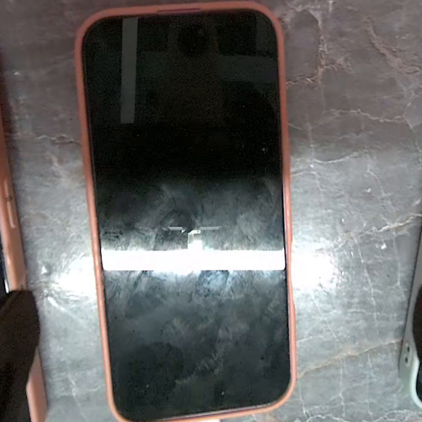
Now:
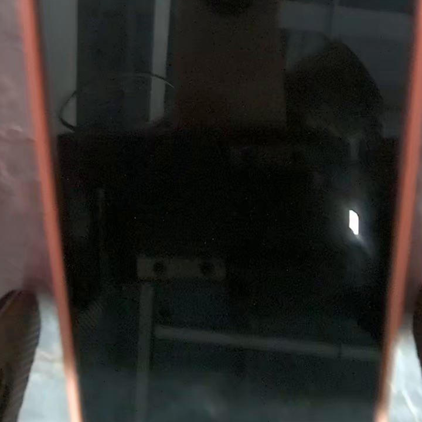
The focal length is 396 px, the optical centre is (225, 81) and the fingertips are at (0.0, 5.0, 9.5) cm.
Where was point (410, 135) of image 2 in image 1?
[287, 121]
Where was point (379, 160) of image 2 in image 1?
[272, 135]
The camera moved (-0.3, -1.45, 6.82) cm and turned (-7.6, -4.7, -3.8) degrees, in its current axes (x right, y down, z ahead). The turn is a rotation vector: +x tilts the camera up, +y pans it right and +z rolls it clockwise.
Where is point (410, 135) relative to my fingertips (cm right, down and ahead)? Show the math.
Same point in image 1: (287, 121)
Lens distortion: small
Without the rotation = (287, 121) rotated by (7.6, 4.7, 3.8) degrees = (319, 74)
Shift in x = 319 - 410 = -91 px
Pixels from centre = 319 - 225 = 94 px
Depth = (focal length · move right - pixels from centre · move ahead) / shift = (396 · (-0.3) - 94 · 6.82) / (-91) = (-118.8 - 641.08) / (-91) = -759.88 / (-91) = 8.4 cm
Right of the camera = (x - centre x) · depth / focal length = (410 - 225) · 8.4 / 396 = 3.9 cm
Down from the camera = (y - centre y) · depth / focal length = (135 - 81) · 8.4 / 396 = 1.1 cm
From the fingertips = (right, down, depth) - fingertips = (3.9, 1.1, 8.4) - (0.0, 5.0, 9.5) = (3.9, -3.9, -1.1) cm
Between the fingers? no
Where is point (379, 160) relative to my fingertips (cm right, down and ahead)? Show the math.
Same point in image 1: (272, 135)
Lens distortion: small
Without the rotation = (272, 135) rotated by (7.6, 4.7, 3.8) degrees = (303, 87)
Shift in x = 303 - 379 = -76 px
Pixels from centre = 303 - 225 = 78 px
Depth = (focal length · move right - pixels from centre · move ahead) / shift = (396 · (-0.3) - 78 · 6.82) / (-76) = (-118.8 - 531.96) / (-76) = -650.76 / (-76) = 8.6 cm
Right of the camera = (x - centre x) · depth / focal length = (379 - 225) · 8.6 / 396 = 3.3 cm
Down from the camera = (y - centre y) · depth / focal length = (160 - 81) · 8.6 / 396 = 1.7 cm
From the fingertips = (right, down, depth) - fingertips = (3.3, 1.7, 8.6) - (0.0, 5.0, 9.5) = (3.3, -3.3, -0.9) cm
Between the fingers? no
